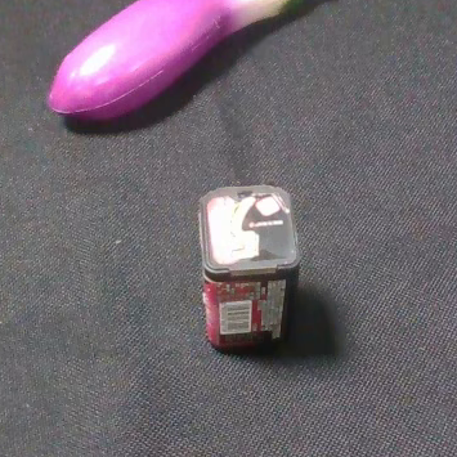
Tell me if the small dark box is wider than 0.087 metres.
nope
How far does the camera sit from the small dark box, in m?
Close to 0.333 metres.
